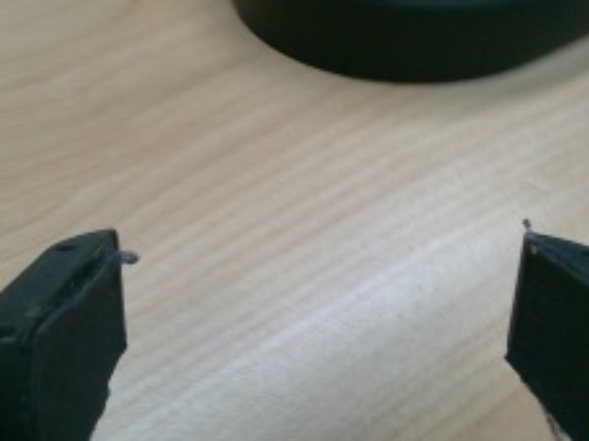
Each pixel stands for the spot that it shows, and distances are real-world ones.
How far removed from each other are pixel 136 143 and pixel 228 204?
0.04 meters

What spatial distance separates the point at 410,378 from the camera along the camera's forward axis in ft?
0.46

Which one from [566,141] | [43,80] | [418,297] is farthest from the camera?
[43,80]

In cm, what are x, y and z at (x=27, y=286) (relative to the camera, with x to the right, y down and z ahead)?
(-3.7, 0.9, 7.7)

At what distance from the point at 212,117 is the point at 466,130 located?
3.34 inches

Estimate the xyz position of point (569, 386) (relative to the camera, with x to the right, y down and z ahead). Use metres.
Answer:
(0.040, 0.024, 0.085)

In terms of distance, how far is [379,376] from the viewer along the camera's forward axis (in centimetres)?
14.0

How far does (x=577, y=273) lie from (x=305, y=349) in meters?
0.07

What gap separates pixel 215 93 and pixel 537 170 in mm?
110

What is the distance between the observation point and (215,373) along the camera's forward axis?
0.461 ft

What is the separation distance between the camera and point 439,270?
158mm

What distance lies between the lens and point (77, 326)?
3.07 inches

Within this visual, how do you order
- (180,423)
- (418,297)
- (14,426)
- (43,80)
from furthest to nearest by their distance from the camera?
(43,80)
(418,297)
(180,423)
(14,426)

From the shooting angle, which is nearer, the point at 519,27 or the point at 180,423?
the point at 180,423

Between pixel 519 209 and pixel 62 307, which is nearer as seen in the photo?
pixel 62 307

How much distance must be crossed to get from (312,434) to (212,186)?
0.08 meters

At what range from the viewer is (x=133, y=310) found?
151mm

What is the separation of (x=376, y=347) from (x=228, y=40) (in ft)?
0.45

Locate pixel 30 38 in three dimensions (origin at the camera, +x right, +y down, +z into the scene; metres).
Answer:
(-0.108, -0.074, 0.229)

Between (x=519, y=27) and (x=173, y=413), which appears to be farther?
(x=519, y=27)

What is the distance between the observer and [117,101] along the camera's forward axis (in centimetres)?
20.4

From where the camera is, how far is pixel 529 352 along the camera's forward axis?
3.75 inches

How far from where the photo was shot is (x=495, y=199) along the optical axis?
17.4 cm
